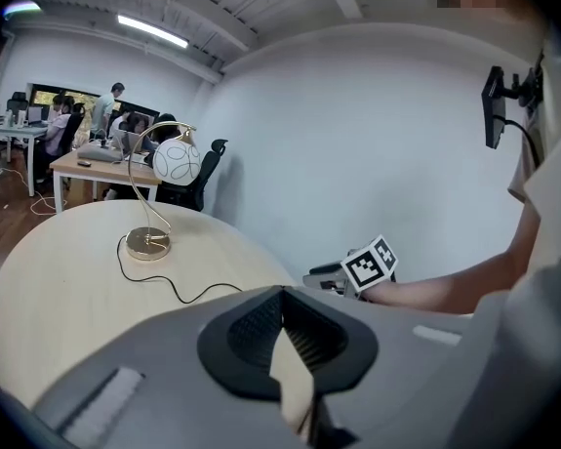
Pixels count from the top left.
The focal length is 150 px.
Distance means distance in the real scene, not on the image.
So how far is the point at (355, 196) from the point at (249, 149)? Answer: I'd say 112.1 cm.
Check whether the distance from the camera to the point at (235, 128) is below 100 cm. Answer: No
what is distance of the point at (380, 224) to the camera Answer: Looks like 69.9 cm.
